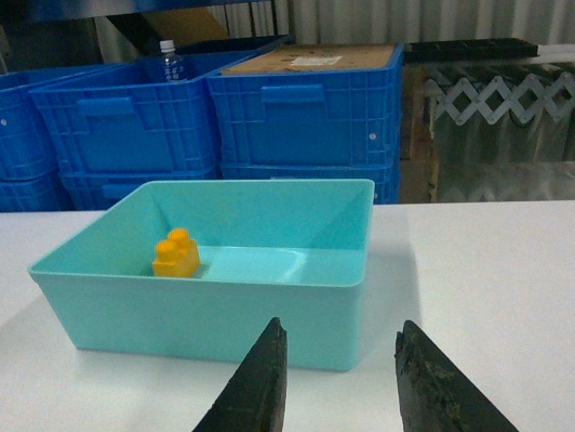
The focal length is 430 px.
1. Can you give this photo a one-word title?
Lonely
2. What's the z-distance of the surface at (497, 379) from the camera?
36.0 cm
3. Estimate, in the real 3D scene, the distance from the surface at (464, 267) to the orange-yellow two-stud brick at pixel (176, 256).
34.3 cm
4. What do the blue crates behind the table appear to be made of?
They look like they're made of plastic.
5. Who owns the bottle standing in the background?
I can't tell from the photo who owns it.
